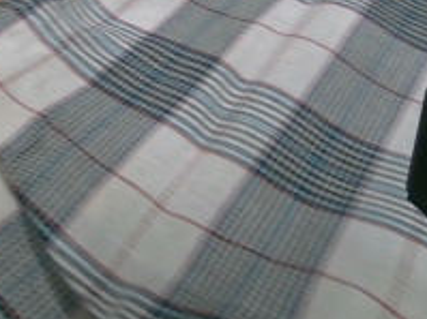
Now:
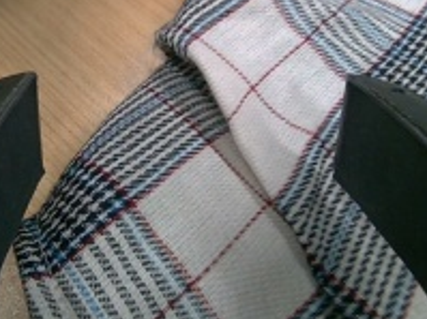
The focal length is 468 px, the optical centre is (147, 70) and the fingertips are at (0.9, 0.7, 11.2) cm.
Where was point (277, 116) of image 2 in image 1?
[17, 103]
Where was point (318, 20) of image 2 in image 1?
[66, 38]
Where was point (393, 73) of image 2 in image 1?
[119, 72]
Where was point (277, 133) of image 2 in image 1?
[13, 114]
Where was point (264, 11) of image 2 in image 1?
[23, 34]
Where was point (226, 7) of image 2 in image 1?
out of view
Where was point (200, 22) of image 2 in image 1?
out of view
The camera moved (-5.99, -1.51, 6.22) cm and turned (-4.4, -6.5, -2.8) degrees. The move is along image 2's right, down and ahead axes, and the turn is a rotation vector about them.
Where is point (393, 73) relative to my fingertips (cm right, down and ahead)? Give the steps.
In image 1: (119, 72)
Lens distortion: small
With the camera's turn undone = (119, 72) rotated by (4.4, 6.5, 2.8) degrees = (173, 36)
Parallax in x = 173 - 393 = -220 px
Pixels from centre = 173 - 147 = 26 px
Depth = (focal length × move right - pixels from centre × move ahead) / parallax = (468 × (-5.99) - 26 × 6.22) / (-220) = (-2803.32 - 161.72) / (-220) = -2965.04 / (-220) = 13.5 cm
Right of the camera = (x - centre x) × depth / focal length = (393 - 147) × 13.5 / 468 = 7.1 cm
Down from the camera = (y - centre y) × depth / focal length = (73 - 70) × 13.5 / 468 = 0.1 cm
From the fingertips = (right, down, depth) - fingertips = (7.1, 0.1, 13.5) - (0.9, 0.7, 11.2) = (6.2, -0.6, 2.3) cm
If I closed now, would that point be between the fingertips? no
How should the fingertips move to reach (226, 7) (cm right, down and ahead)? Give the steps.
In image 1: out of view, so can't triangulate
Estimated depth ≈ 14.0 cm
Right of the camera = (x - centre x) × depth / focal length = (226 - 147) × 14.0 / 468 = 2.4 cm
Down from the camera = (y - centre y) × depth / focal length = (7 - 70) × 14.0 / 468 = -1.9 cm
From the fingertips = (right, down, depth) - fingertips = (2.4, -1.9, 14.0) - (0.9, 0.7, 11.2) = (1.5, -2.6, 2.8) cm
If I closed now, would that point be between the fingertips? no
